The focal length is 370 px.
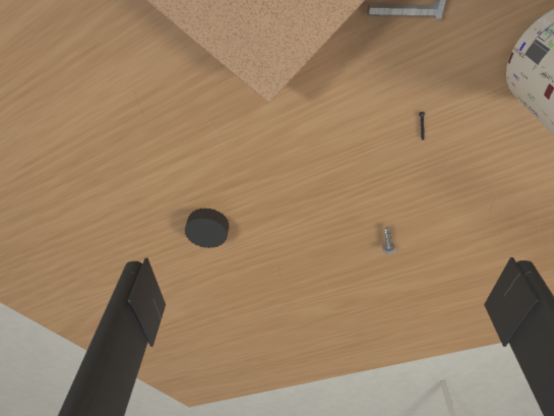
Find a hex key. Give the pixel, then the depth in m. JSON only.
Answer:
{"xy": [414, 8], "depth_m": 0.256}

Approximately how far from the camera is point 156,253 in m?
0.445

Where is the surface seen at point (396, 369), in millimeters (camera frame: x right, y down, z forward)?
(800, 1078, 2420)

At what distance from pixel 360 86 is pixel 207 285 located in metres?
0.311

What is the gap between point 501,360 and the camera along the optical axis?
90.48 inches

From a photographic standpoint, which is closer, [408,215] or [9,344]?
[408,215]

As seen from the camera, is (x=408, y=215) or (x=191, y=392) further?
(x=191, y=392)

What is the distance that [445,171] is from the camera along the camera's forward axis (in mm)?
351

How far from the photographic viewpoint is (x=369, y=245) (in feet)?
1.388

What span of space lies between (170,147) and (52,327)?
397 millimetres

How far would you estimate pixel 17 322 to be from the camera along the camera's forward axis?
215.8 centimetres

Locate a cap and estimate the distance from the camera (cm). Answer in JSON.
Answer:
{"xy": [206, 228], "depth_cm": 39.1}

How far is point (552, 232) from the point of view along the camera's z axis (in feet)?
1.308

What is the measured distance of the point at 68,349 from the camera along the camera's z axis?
235.2cm

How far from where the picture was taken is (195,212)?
392mm

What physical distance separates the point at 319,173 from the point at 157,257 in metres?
0.226

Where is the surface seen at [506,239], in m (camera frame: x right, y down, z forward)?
(0.259, 0.035, 0.409)

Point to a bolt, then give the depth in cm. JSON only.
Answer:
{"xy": [422, 124], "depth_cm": 31.6}

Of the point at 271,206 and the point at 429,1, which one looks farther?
the point at 271,206

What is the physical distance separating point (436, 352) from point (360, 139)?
426 millimetres
